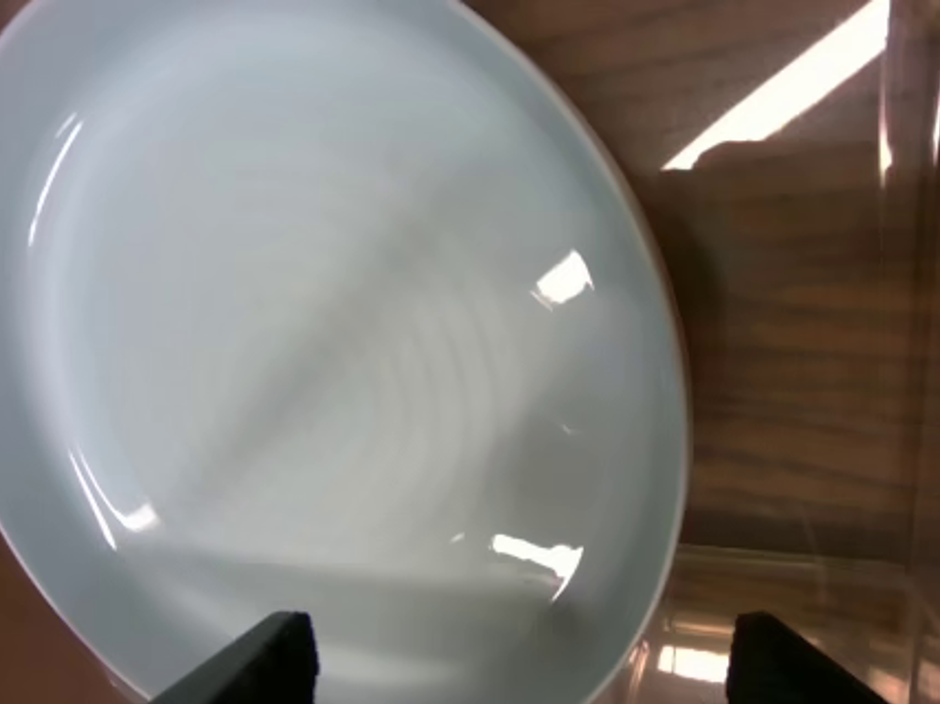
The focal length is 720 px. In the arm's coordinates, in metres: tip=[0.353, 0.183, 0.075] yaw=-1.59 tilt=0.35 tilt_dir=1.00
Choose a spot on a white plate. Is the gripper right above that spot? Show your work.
White plate: at (309, 339)
Going straight down, the gripper lands at: (599, 485)
Offset right in the picture ≈ -0.075 m
Offset up in the picture ≈ 0.027 m
Picture right, in the arm's axes = (cos(yaw), sin(yaw)) = (cos(-1.59), sin(-1.59)) = (-0.019, -1.000)
Picture up, in the arm's axes = (-sin(yaw), cos(yaw)) = (1.000, -0.019)
Move = offset right × picture right + offset up × picture up = -0.075 × (-0.019, -1.000) + 0.027 × (1.000, -0.019) = (0.028, 0.074) m
Target = tip + move = (0.353, 0.183) + (0.028, 0.074) = (0.381, 0.257) m
Distance to move = √(0.028² + 0.074²) = 0.079 m
Lined up (within 0.02 m)? 0.079 ≥ 0.02, so no
